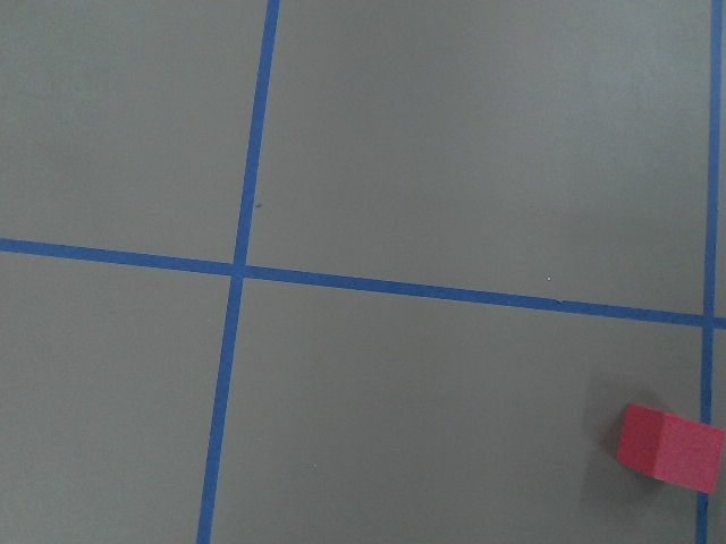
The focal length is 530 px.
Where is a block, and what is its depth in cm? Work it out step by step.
Location: (676, 450)
Endpoints: (662, 479), (679, 417)
Span in pixels = sqrt((679 - 662)**2 + (479 - 417)**2) = 64 px
Real span ~ 4.8 cm
Distance = focal length * real span / span in pixels = 530 * 4.8 / 64 = 39.8 cm
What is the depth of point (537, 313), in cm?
44.1
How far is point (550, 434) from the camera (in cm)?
43.3
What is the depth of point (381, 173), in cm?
44.2
